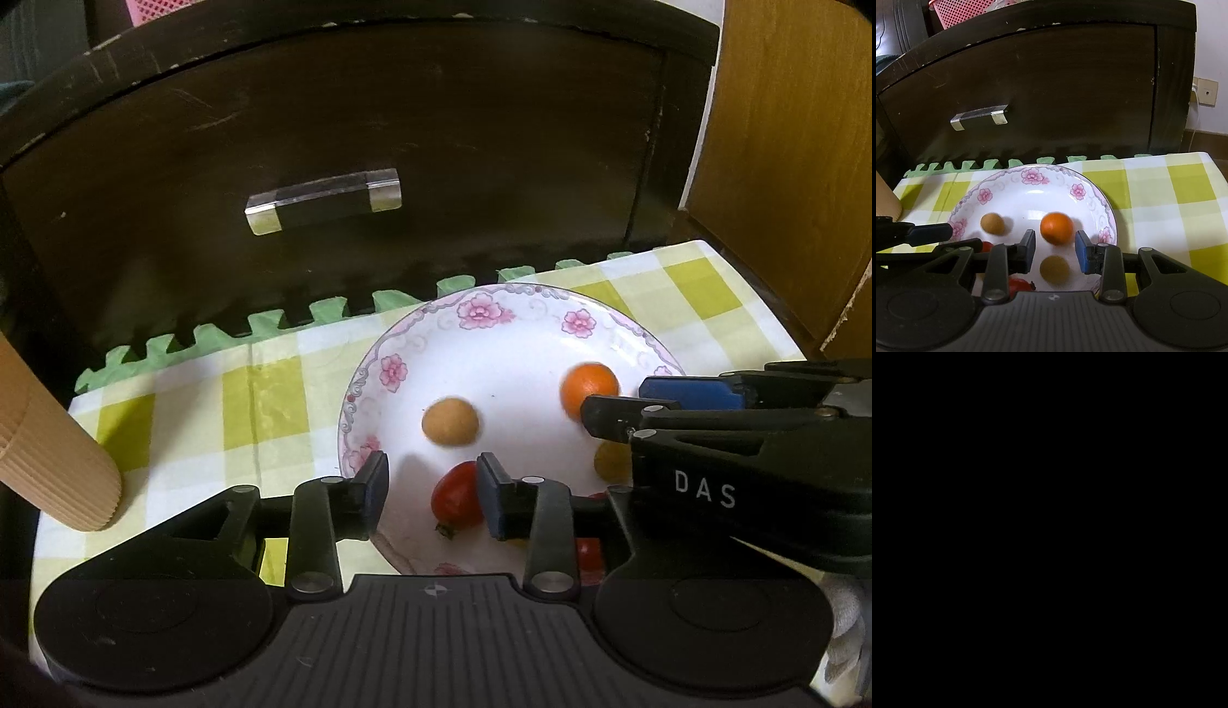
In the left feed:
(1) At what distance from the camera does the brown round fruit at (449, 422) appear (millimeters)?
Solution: about 202 mm
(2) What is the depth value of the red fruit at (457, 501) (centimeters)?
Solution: about 16.8 cm
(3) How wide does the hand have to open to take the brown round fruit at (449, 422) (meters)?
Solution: about 0.030 m
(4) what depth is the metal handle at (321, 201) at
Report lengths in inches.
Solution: about 8.3 in
